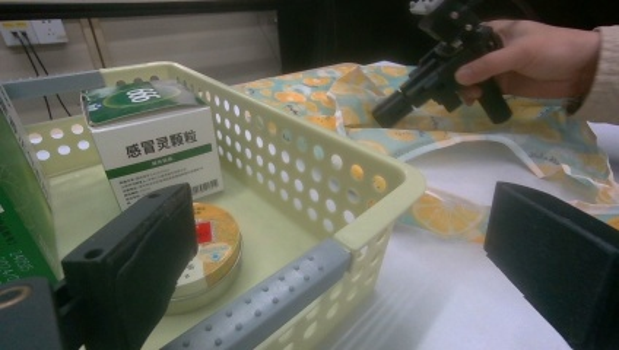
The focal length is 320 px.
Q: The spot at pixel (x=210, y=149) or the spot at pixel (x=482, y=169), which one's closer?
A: The spot at pixel (x=210, y=149).
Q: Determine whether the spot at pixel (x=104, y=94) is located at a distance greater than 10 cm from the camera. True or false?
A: True.
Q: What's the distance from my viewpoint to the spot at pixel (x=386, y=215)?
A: ~12.3 cm.
